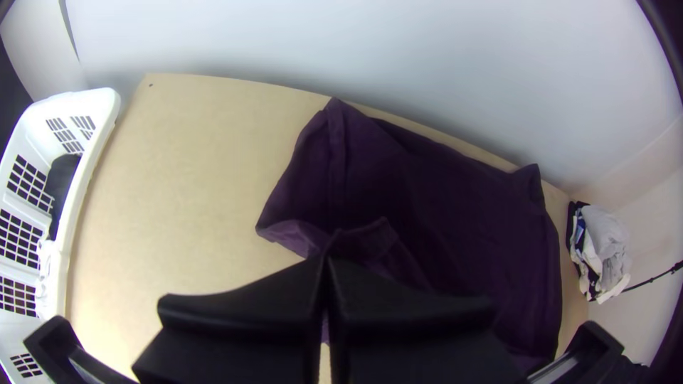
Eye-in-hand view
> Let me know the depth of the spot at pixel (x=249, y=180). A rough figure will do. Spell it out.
twenty-five centimetres
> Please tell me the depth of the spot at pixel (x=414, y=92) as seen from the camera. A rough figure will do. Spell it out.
forty-three centimetres
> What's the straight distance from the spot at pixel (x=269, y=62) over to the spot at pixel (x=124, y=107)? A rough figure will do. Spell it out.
twenty-six centimetres
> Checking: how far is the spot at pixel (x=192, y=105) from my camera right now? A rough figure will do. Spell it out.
twenty-seven centimetres
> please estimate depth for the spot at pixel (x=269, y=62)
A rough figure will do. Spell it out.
thirty-nine centimetres
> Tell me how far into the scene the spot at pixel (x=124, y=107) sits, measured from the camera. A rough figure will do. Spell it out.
twenty-four centimetres
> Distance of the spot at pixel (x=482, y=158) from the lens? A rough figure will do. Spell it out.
thirty-seven centimetres
